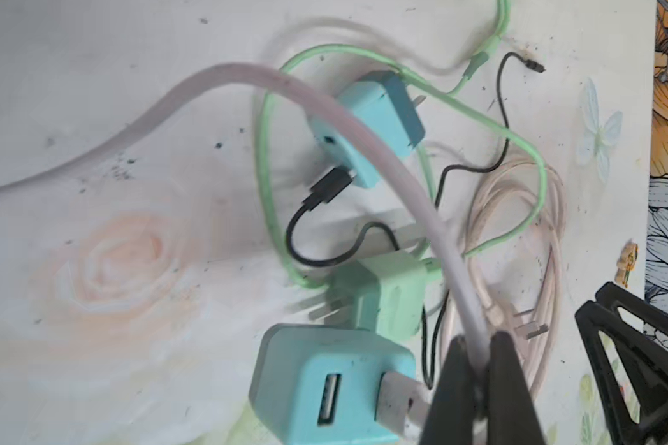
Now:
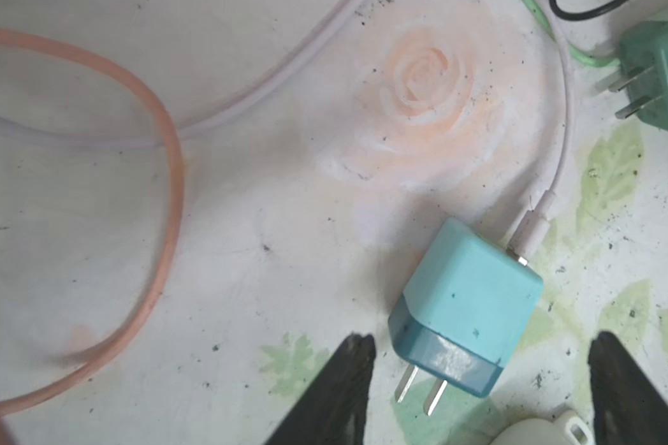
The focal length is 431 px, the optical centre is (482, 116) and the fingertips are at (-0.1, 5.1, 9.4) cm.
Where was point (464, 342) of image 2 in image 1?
out of view
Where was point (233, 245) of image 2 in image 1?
out of view
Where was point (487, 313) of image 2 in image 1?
out of view
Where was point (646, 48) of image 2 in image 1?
[349, 291]
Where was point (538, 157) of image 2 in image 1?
[220, 362]
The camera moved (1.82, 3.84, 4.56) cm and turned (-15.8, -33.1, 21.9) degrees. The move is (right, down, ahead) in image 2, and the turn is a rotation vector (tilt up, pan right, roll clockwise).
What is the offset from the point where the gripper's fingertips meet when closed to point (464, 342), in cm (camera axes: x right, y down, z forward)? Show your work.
Match in image 1: out of view, so can't triangulate
Depth ≈ 15.0 cm
Right of the camera ≈ -0.6 cm
Down from the camera ≈ 7.4 cm
From the fingertips = (right, down, depth) − fingertips = (-0.6, 7.4, 15.0) − (-0.1, 5.1, 9.4) = (-0.5, 2.3, 5.6) cm
Between the fingers? no
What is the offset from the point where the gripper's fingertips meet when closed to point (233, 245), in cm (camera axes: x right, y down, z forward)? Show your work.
Match in image 1: out of view, so can't triangulate
Depth ≈ 15.0 cm
Right of the camera ≈ -8.7 cm
Down from the camera ≈ 4.2 cm
From the fingertips = (right, down, depth) − fingertips = (-8.7, 4.2, 15.0) − (-0.1, 5.1, 9.4) = (-8.6, -0.9, 5.6) cm
Between the fingers? no
